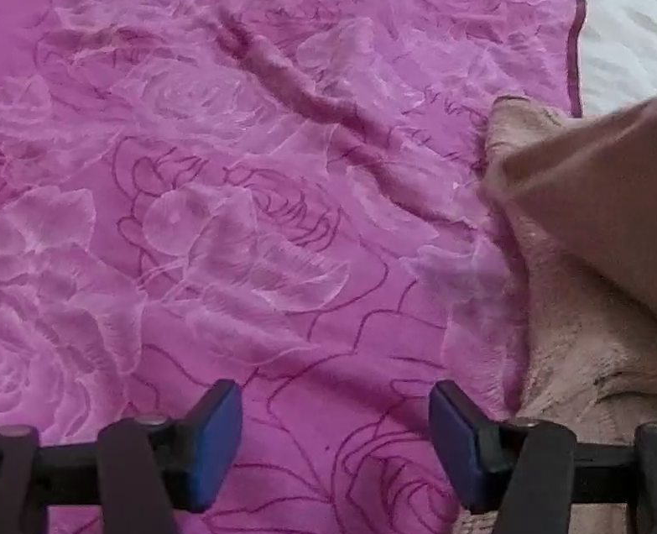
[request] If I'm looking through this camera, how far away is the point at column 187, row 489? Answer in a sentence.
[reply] From the viewpoint of this photo, the point at column 187, row 489 is 9.5 cm away.
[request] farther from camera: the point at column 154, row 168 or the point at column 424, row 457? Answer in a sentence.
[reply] When the point at column 154, row 168 and the point at column 424, row 457 are compared by camera distance, the farther is the point at column 154, row 168.
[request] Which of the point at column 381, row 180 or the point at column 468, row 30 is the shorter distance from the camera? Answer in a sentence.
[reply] When the point at column 381, row 180 and the point at column 468, row 30 are compared by distance to the camera, the closer is the point at column 381, row 180.
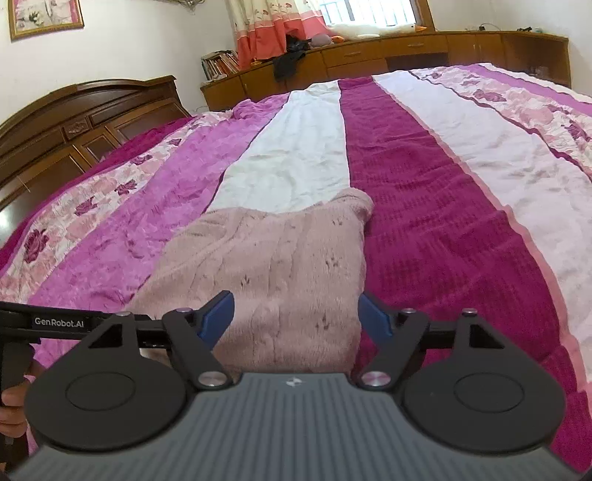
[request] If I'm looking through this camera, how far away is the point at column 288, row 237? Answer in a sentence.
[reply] From the viewpoint of this photo, the point at column 288, row 237 is 25.0 cm away.
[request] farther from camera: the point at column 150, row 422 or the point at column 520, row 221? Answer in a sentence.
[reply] When the point at column 150, row 422 and the point at column 520, row 221 are compared by camera distance, the farther is the point at column 520, row 221.
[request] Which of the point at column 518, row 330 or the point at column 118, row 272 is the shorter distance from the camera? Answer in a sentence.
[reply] When the point at column 518, row 330 and the point at column 118, row 272 are compared by distance to the camera, the closer is the point at column 518, row 330.
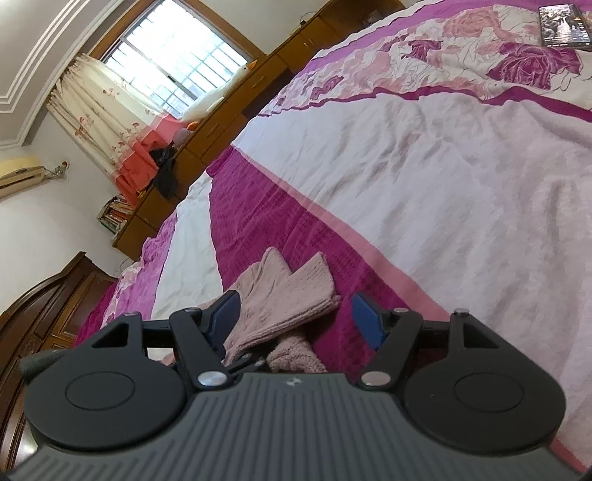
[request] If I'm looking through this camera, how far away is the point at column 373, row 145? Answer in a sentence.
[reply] From the viewpoint of this photo, the point at column 373, row 145 is 31.4 cm away.
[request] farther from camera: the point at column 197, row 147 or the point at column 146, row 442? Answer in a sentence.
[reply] When the point at column 197, row 147 and the point at column 146, row 442 are compared by camera distance, the farther is the point at column 197, row 147.
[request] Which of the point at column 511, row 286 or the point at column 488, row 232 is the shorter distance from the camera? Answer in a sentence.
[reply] When the point at column 511, row 286 and the point at column 488, row 232 are compared by distance to the camera, the closer is the point at column 511, row 286.
